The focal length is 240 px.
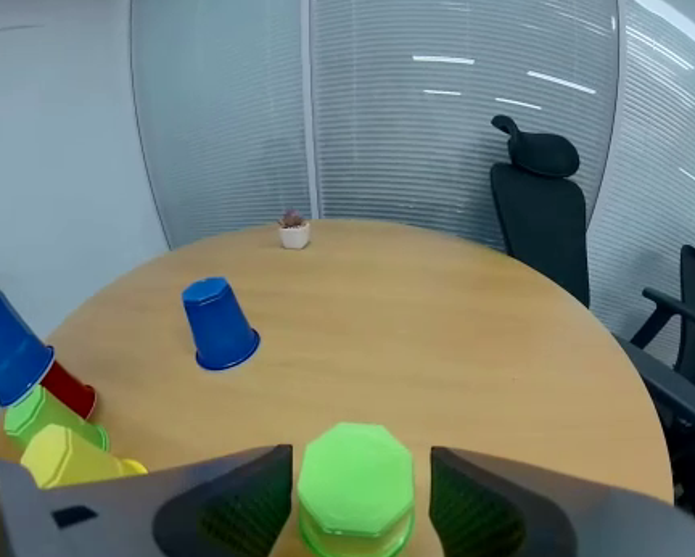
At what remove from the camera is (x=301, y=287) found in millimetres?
369

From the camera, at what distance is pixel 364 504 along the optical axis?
62 millimetres

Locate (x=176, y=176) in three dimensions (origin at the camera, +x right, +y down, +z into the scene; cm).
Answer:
(-92.3, -58.8, 116.3)

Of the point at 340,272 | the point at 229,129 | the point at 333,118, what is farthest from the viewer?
the point at 229,129

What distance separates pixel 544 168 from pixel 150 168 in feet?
6.000

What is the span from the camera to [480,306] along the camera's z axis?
313 millimetres

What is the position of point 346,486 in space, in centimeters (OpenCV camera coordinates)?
(-0.1, 7.6, 6.9)

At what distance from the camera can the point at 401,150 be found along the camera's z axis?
846 millimetres

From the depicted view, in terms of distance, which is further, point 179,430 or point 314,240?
point 314,240

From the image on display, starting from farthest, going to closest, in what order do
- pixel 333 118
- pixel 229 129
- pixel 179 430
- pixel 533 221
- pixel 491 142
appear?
pixel 229 129, pixel 333 118, pixel 491 142, pixel 533 221, pixel 179 430

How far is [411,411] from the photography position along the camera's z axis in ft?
0.572

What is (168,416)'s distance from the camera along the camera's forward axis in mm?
167

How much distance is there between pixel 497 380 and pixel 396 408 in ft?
0.353

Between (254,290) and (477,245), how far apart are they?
50.8cm

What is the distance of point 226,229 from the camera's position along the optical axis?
4.075 ft

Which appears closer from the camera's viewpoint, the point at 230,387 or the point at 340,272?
the point at 230,387

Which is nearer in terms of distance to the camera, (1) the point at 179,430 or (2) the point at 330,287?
(1) the point at 179,430

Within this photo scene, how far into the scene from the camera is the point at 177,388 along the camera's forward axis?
196 mm

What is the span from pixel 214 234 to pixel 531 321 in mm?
1439

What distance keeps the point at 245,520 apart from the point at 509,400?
0.729 feet

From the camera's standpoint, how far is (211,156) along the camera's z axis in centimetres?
106.2

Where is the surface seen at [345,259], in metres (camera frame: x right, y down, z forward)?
(-0.005, -0.035, 0.461)

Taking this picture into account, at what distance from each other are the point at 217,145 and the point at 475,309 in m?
1.252
